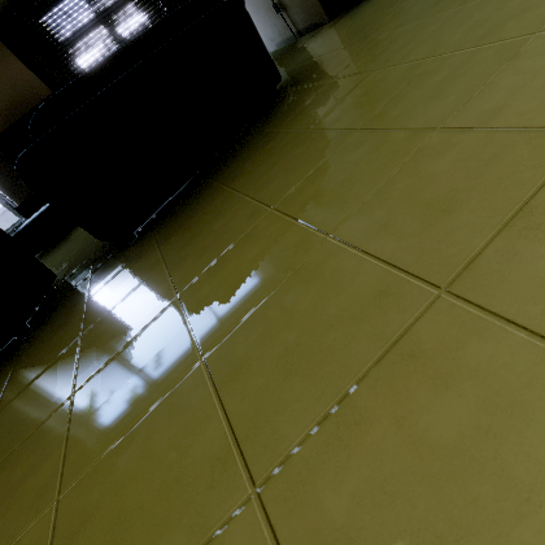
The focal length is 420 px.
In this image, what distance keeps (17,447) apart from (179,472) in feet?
3.29

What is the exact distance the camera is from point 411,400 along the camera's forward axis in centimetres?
66

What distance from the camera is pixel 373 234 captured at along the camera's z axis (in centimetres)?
107

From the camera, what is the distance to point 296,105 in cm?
274

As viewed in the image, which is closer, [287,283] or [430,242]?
[430,242]

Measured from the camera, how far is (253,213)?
70.2 inches

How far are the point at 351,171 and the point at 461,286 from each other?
79 centimetres

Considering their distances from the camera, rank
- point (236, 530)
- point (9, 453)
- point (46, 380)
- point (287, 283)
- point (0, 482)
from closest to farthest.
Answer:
point (236, 530), point (287, 283), point (0, 482), point (9, 453), point (46, 380)

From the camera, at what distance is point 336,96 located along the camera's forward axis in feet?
7.45

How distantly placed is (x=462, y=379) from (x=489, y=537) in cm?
22

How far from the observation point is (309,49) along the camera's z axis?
13.9 ft

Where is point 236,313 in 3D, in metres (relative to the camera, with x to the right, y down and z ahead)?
(-0.10, 0.12, 1.26)

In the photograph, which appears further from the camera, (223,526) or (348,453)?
(223,526)

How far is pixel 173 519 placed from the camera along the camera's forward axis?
85cm

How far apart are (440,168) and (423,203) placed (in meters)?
0.14

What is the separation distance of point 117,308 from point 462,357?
1734 millimetres

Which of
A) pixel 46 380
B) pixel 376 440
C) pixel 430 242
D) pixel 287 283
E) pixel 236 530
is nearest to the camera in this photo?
pixel 376 440

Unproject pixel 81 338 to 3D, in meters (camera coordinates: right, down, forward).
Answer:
(-0.87, 0.30, 2.08)

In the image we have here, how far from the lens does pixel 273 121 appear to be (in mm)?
2848

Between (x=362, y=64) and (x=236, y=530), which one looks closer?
(x=236, y=530)

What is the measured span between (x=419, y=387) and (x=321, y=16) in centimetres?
539

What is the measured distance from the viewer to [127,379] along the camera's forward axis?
1.43 meters

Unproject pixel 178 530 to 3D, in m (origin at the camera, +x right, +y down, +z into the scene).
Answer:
(-0.17, 0.48, 0.82)
